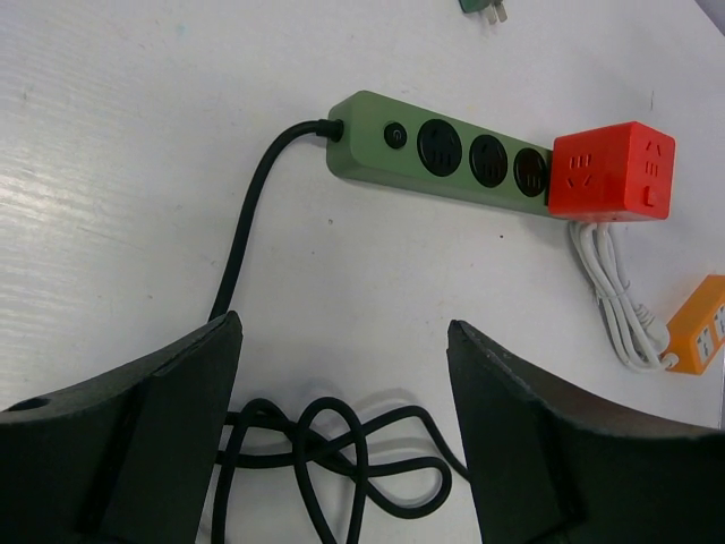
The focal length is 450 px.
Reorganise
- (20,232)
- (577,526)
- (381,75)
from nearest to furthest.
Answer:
(577,526) < (20,232) < (381,75)

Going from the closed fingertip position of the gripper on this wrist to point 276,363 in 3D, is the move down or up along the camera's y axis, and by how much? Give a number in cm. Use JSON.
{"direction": "down", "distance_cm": 3.3}

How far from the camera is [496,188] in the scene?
312mm

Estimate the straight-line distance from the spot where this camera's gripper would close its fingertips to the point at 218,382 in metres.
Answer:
0.04

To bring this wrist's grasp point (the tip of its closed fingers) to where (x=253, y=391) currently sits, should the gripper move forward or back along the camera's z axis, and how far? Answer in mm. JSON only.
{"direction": "forward", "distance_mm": 98}

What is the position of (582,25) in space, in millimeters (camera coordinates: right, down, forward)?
(213, -239, 420)

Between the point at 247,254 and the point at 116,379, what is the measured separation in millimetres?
161

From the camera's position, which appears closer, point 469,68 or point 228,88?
point 228,88

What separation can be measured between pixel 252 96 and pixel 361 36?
3.62 inches

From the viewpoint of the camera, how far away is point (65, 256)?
20.2cm

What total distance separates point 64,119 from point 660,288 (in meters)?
0.56

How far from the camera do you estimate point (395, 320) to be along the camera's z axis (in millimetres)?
300

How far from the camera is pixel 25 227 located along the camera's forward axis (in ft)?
0.64

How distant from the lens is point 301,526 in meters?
0.26

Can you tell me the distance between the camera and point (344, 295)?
0.28 metres

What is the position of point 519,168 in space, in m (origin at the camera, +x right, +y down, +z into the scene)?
(0.116, -0.078, 0.324)

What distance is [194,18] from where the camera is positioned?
9.19 inches

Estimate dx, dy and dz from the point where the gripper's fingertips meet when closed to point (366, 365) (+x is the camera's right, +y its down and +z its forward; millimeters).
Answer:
(10, 41, 138)

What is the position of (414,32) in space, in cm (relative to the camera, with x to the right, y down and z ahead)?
(3.8, -17.2, 31.2)

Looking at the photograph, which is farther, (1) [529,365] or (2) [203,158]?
(2) [203,158]

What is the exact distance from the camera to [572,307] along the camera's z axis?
0.41m

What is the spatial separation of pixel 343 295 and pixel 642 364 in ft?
1.10

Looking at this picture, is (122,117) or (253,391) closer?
(122,117)

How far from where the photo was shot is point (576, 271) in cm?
40.8

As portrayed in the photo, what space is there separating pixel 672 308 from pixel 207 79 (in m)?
0.54

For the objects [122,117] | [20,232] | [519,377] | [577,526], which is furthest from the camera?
[122,117]

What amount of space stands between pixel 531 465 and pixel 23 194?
225 mm
